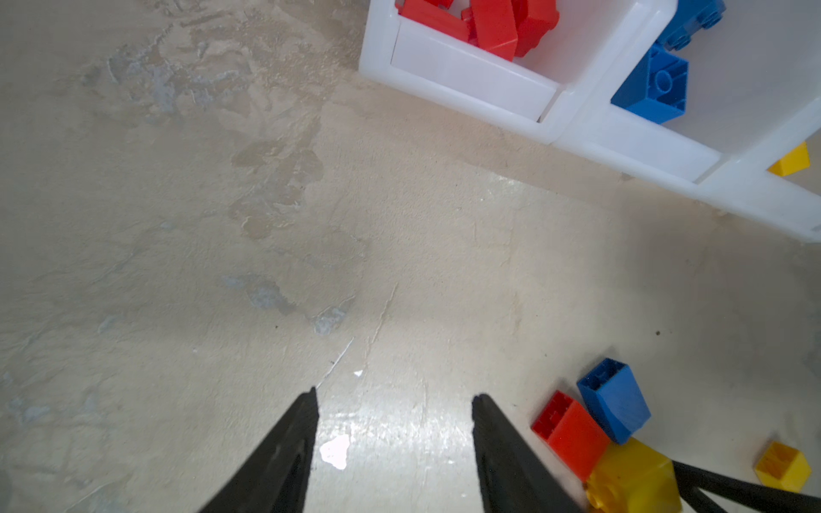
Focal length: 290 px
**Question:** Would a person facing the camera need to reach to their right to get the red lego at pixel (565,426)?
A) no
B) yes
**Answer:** A)

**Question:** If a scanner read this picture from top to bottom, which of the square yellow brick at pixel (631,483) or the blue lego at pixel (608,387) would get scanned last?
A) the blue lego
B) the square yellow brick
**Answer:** B)

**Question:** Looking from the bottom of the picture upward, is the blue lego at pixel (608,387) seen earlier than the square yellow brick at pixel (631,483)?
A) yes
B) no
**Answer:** B)

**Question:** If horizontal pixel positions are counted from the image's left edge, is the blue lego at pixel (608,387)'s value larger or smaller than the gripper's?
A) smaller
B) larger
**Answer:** B)

